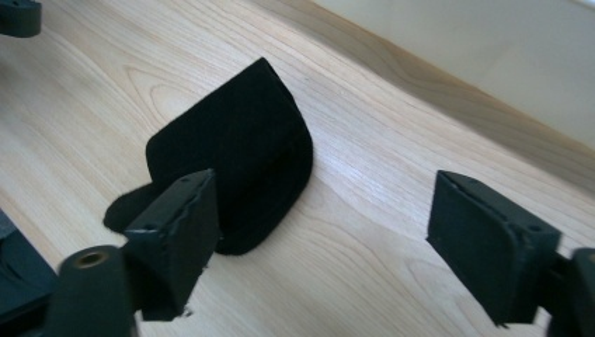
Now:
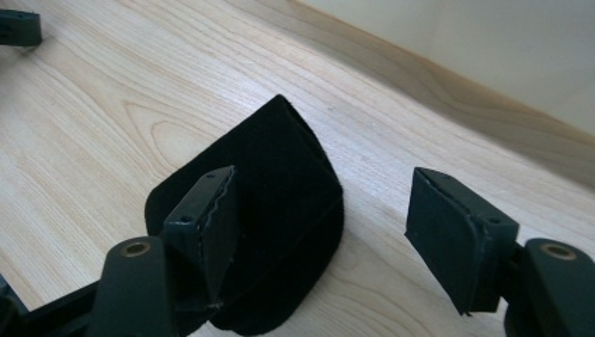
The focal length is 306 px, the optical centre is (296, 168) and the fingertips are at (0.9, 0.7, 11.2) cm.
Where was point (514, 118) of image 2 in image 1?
[453, 91]
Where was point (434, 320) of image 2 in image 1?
[382, 249]
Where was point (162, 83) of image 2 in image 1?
[161, 52]
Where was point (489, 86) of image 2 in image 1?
[434, 64]
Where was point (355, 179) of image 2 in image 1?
[324, 135]
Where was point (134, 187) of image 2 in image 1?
[133, 140]
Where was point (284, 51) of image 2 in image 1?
[270, 29]
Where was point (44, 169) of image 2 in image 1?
[48, 123]
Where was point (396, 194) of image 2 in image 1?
[356, 148]
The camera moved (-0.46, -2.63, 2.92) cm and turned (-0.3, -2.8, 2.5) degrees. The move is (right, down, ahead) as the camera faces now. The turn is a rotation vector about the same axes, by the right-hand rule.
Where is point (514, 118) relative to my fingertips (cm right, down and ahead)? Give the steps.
Same point in image 1: (453, 91)
Lens distortion: small
Without the rotation = (453, 91) rotated by (0.3, 2.8, -2.5) degrees = (469, 80)
Shift in x = 469 − 514 = -45 px
Pixels from centre = 469 − 296 = 173 px
Depth = (focal length × move right − pixels from centre × move ahead) ÷ shift = (306 × (-0.46) − 173 × 2.92) ÷ (-45) = (-140.76 − 505.16) ÷ (-45) = -645.92 ÷ (-45) = 14.4 cm
Right of the camera = (x − centre x) × depth ÷ focal length = (514 − 296) × 14.4 ÷ 306 = 10.3 cm
Down from the camera = (y − centre y) × depth ÷ focal length = (118 − 168) × 14.4 ÷ 306 = -2.4 cm
From the fingertips = (right, down, depth) − fingertips = (10.3, -2.4, 14.4) − (0.9, 0.7, 11.2) = (9.4, -3.1, 3.2) cm
Would closing now pinch that exact spot? no
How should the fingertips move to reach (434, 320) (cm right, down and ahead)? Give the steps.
Same point in image 1: (382, 249)
Lens distortion: small
Without the rotation = (382, 249) rotated by (0.3, 2.8, -2.5) degrees = (402, 244)
Shift in y = 244 − 320 = -76 px
Pixels from centre = 244 − 168 = 76 px
Depth = (focal length × move down − pixels from centre × move ahead) ÷ shift = (306 × (-2.63) − 76 × 2.92) ÷ (-76) = (-804.78 − 221.92) ÷ (-76) = -1026.7 ÷ (-76) = 13.5 cm
Right of the camera ≈ 6.2 cm
Down from the camera ≈ 6.8 cm
From the fingertips = (right, down, depth) − fingertips = (6.2, 6.8, 13.5) − (0.9, 0.7, 11.2) = (5.3, 6.1, 2.3) cm
Would closing now pinch that exact spot? no
